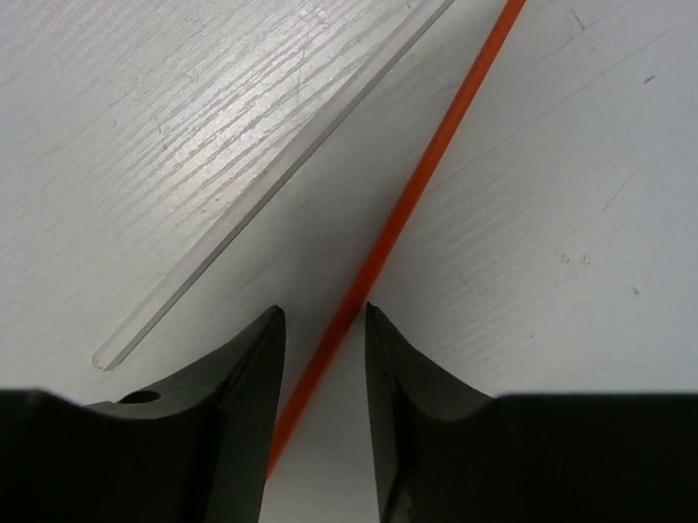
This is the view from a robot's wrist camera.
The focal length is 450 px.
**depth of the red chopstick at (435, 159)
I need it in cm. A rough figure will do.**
14 cm.

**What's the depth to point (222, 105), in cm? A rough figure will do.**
13 cm.

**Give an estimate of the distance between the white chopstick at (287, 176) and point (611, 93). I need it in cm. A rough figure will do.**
10 cm.

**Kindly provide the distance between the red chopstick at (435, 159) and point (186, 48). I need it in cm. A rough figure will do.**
8 cm.

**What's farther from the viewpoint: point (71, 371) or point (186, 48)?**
Point (71, 371).

